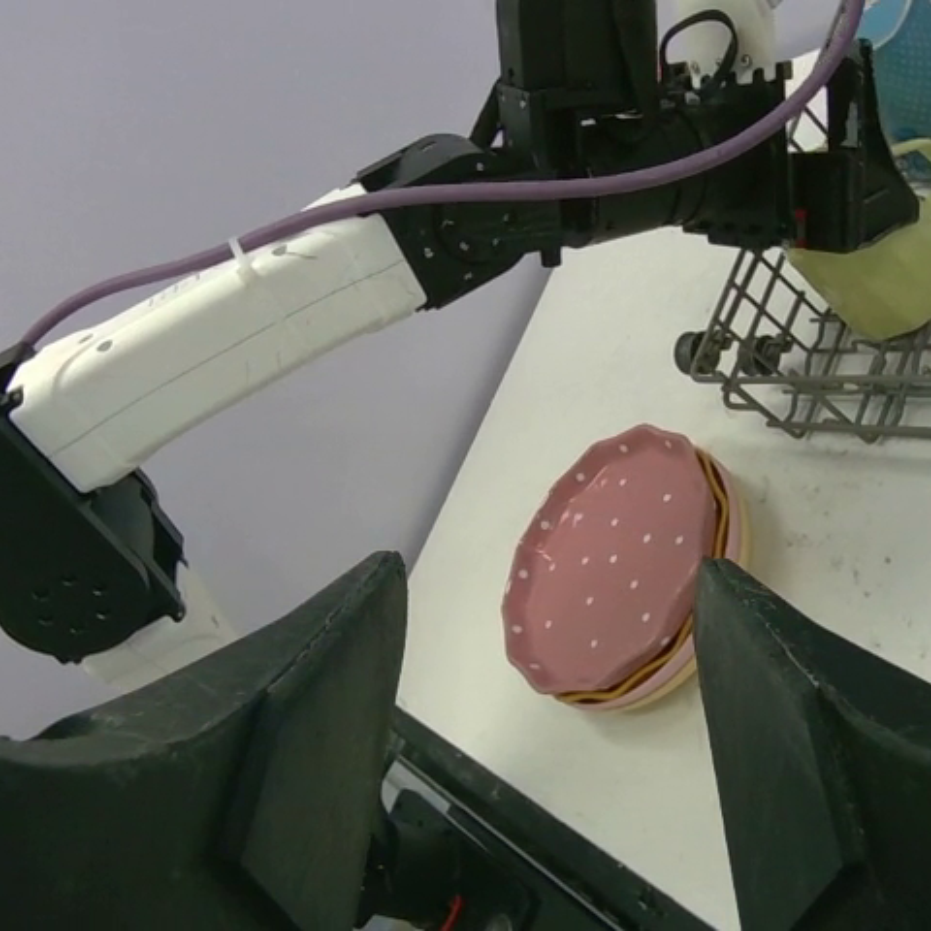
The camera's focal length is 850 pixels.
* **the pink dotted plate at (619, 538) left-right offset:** right: 4.2 cm
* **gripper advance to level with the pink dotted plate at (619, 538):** 25.6 cm
